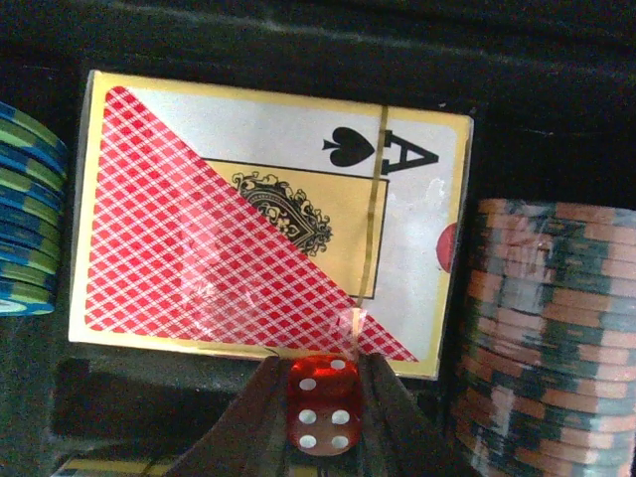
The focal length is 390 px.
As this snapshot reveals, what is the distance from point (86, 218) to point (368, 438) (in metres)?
0.080

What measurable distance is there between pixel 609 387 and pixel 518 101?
0.217 ft

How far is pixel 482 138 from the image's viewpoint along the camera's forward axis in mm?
95

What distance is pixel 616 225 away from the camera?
79 mm

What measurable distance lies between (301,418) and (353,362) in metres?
0.018

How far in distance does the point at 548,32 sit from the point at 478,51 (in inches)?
0.60

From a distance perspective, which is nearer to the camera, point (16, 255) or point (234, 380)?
point (16, 255)

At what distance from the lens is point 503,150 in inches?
4.08

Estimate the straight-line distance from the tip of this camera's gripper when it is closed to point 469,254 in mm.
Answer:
47

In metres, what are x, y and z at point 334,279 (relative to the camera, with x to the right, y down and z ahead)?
(0.004, 0.010, 0.092)

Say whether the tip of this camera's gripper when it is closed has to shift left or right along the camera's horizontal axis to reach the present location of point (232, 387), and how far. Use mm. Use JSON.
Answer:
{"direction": "left", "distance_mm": 24}

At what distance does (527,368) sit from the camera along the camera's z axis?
8.3cm

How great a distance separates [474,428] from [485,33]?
87mm

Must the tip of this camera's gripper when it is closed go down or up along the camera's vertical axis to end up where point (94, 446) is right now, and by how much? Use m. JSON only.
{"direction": "down", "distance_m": 0.020}

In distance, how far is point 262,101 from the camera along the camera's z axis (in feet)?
0.296

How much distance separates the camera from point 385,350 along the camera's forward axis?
9.4 cm

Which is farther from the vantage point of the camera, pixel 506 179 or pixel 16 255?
pixel 506 179

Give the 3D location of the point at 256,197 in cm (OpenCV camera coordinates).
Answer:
(-1.4, -0.9, 9.1)

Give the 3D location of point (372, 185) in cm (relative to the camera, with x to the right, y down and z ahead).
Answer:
(1.3, -1.2, 9.2)

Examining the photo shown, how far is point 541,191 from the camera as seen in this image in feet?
0.348

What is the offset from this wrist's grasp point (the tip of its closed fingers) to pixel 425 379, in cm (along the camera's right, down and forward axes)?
(2.6, 0.1, 0.1)

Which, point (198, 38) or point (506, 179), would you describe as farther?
point (506, 179)

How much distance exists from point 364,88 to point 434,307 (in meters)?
0.055

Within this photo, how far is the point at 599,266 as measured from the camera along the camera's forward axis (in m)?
0.079

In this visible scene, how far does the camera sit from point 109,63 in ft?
0.293
